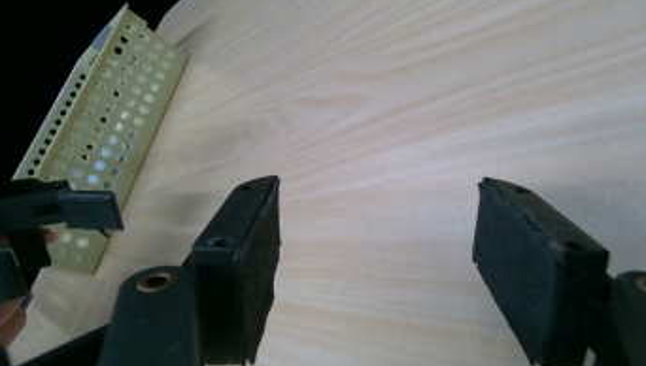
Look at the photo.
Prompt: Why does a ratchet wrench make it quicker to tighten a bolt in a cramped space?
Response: It turns the bolt in one direction and swings back freely, so you don't have to lift it off and reposition it each time.

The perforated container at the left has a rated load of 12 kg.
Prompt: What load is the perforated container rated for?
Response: 12 kg

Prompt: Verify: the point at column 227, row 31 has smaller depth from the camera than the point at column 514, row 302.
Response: no

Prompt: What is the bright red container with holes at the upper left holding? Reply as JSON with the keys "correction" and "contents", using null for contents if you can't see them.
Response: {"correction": "The container with holes is pale yellow-green, not bright red.", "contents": null}

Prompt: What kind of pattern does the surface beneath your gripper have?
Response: It has a pale, streaky wood-grain pattern.

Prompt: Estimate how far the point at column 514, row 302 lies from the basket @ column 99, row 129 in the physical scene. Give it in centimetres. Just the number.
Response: 43.4

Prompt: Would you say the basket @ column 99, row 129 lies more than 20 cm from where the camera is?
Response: yes

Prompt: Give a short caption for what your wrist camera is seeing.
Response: Open gripper above a wooden tabletop

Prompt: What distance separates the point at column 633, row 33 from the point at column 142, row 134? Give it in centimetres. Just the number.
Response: 43.5

